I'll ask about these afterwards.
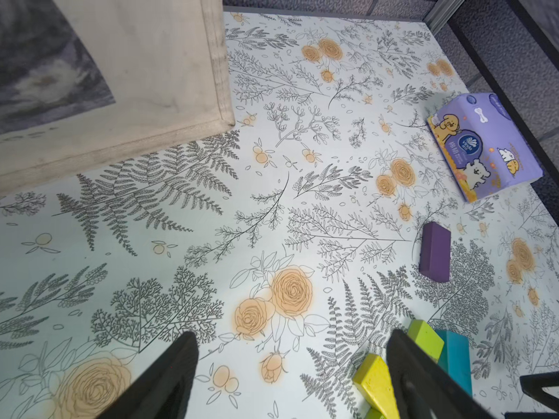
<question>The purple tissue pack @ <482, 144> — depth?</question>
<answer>11.7 inches</answer>
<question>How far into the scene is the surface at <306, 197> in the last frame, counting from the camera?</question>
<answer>9.8 inches</answer>
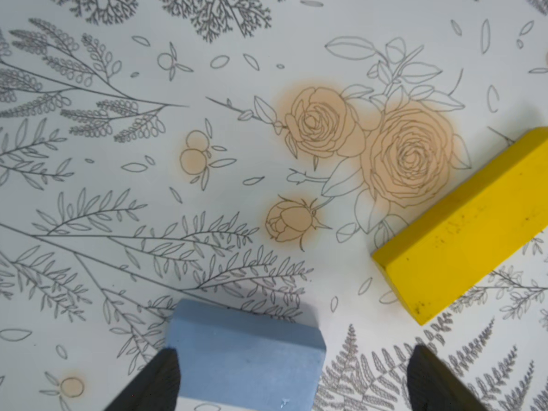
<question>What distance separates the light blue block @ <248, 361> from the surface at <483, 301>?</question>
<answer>4.3 inches</answer>
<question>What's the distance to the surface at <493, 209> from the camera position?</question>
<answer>4.8 inches</answer>
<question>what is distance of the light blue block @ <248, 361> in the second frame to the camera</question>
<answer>4.8 inches</answer>
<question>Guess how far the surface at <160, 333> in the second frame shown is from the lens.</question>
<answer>5.3 inches</answer>
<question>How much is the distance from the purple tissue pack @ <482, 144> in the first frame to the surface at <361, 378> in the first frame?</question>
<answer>12.1 inches</answer>
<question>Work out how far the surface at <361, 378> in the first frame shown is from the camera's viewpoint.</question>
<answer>7.7 inches</answer>
